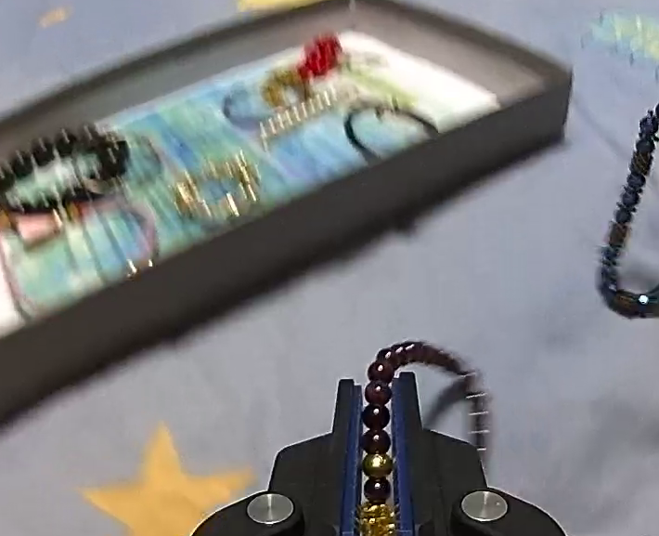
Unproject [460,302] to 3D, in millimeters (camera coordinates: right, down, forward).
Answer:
(46, 12, 197)

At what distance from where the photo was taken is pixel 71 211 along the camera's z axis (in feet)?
0.827

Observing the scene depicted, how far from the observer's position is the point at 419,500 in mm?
83

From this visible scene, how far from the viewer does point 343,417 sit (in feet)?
0.353

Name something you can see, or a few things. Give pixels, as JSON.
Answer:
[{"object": "dark blue bead bracelet", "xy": [644, 219]}]

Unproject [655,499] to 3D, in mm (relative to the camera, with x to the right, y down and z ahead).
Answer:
(99, 73, 145)

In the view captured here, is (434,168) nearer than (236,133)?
Yes

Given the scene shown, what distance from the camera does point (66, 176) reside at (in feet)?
0.939

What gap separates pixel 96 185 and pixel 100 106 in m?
0.083

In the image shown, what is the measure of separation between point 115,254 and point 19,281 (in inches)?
1.85

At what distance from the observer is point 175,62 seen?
0.330 meters

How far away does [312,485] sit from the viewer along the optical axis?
3.54 inches

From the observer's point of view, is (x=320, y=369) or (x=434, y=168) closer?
(x=320, y=369)

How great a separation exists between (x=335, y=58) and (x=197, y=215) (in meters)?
0.161

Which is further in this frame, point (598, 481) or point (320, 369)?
point (320, 369)

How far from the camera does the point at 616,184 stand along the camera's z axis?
23.4 cm

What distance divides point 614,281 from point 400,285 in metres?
0.082

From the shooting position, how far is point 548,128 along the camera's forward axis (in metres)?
0.255
